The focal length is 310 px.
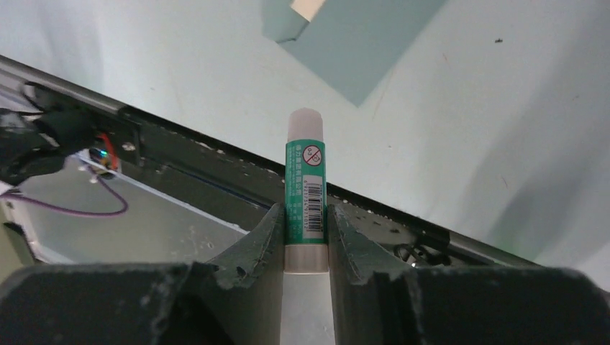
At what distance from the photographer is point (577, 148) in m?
0.272

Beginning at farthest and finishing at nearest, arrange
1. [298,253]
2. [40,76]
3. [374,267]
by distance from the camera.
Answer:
[40,76] → [298,253] → [374,267]

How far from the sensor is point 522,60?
25.6 centimetres

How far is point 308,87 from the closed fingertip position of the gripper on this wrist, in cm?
21.3

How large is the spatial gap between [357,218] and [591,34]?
27.1cm

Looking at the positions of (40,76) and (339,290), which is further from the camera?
(40,76)

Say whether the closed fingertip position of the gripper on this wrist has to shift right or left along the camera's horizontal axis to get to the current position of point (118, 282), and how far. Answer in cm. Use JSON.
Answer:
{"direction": "left", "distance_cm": 2.0}

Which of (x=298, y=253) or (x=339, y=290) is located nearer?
(x=339, y=290)

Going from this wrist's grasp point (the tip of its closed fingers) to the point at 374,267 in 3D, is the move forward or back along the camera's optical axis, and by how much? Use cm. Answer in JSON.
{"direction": "back", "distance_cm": 7.5}

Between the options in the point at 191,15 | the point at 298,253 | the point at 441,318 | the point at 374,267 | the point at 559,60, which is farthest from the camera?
the point at 191,15

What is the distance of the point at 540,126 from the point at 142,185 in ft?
1.744

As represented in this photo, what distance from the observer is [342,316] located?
0.092m

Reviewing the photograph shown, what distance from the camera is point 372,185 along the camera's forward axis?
1.185ft

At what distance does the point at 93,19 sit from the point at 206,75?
0.169 m

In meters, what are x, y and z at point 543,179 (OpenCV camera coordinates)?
(0.227, 0.005, 0.294)

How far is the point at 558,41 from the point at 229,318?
31.2 centimetres

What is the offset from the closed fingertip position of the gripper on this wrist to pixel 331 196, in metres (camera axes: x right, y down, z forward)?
(0.031, 0.011, 0.237)

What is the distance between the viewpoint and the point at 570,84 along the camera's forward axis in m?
0.252

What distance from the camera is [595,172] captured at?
0.276m

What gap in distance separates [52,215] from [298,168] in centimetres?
74.7

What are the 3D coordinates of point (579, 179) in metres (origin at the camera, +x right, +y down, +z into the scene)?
(0.252, 0.005, 0.283)

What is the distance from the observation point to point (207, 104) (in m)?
0.388

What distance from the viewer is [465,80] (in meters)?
0.277

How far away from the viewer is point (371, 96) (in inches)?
12.33

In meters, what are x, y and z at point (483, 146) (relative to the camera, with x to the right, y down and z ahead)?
(0.171, -0.027, 0.299)

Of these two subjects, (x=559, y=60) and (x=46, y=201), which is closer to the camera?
(x=559, y=60)

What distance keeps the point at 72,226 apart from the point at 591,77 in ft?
2.784
